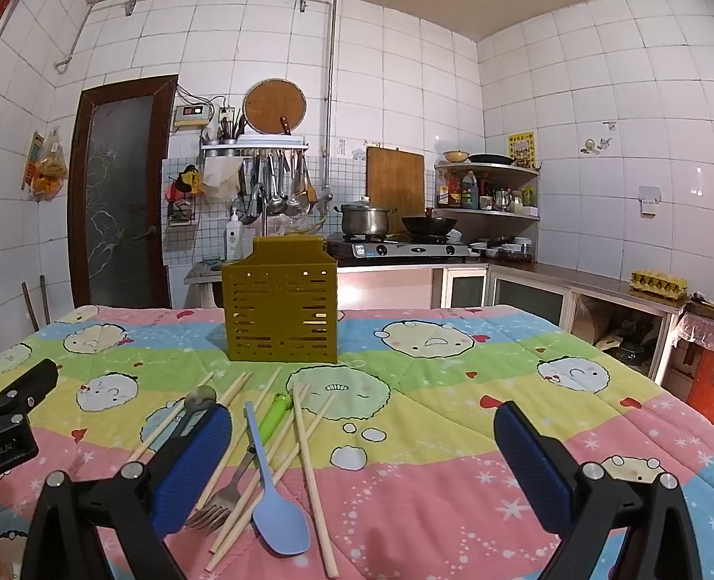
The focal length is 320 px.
The distance separating the surface at column 421, row 103 and the surface at column 285, row 216 is roughly 129 centimeters.
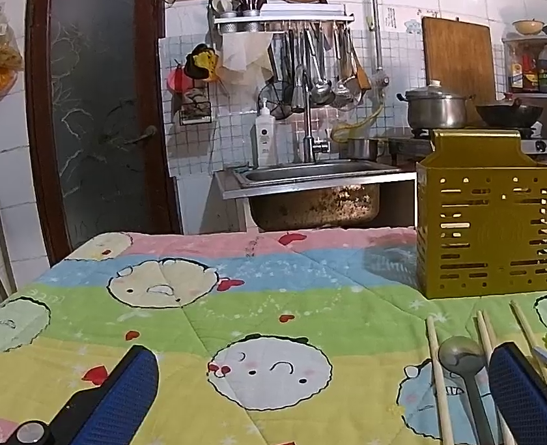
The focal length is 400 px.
The distance separating the surface at column 536, row 38 and the surface at column 259, row 161 is roughly 158 centimeters.
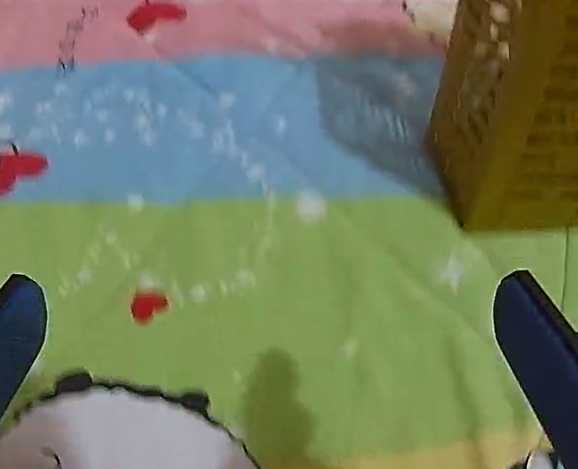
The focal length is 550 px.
The distance separating the surface at column 558, row 35 and the surface at column 135, row 269 is roughly 18 centimeters.
